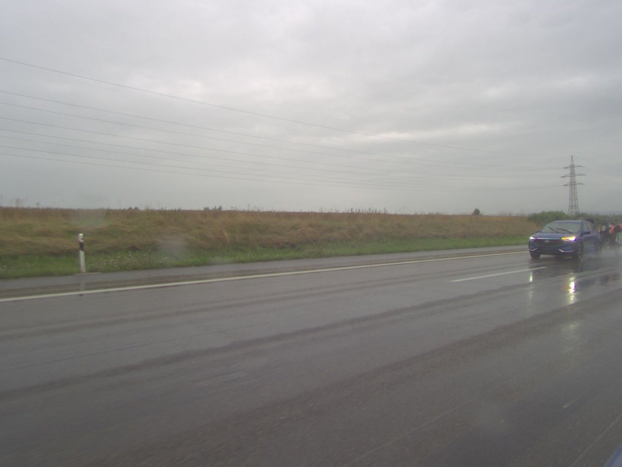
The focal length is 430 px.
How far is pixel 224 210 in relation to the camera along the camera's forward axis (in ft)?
87.7

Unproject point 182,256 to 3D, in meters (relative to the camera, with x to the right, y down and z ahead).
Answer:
(-5.09, 0.89, 16.86)

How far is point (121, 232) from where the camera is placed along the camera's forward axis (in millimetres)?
16943

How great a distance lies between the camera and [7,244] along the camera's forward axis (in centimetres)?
1389

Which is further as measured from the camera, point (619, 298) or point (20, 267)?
point (20, 267)

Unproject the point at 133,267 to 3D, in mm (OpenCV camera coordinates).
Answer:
(-5534, 1016, 13209)

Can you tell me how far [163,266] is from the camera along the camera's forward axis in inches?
539

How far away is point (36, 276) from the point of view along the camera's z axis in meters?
11.5

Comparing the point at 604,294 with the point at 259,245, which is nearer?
the point at 604,294

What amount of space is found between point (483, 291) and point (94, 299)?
25.5 ft

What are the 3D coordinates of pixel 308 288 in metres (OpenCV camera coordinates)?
(-0.05, 1.15, 9.33)

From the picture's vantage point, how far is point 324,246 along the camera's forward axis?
22.0m

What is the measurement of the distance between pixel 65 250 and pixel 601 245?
70.5ft

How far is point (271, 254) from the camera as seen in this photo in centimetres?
1705

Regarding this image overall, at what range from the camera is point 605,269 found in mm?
13995

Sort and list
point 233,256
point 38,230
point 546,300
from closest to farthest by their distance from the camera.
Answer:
point 546,300 → point 38,230 → point 233,256

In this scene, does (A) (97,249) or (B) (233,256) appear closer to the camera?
(A) (97,249)

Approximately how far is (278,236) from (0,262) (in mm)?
11293

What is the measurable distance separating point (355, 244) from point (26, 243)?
49.2 feet

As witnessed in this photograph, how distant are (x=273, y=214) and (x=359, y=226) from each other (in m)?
6.27

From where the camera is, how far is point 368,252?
803 inches

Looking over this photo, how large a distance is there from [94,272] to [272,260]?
6181 millimetres

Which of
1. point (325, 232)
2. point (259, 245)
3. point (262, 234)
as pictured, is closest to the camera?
point (259, 245)
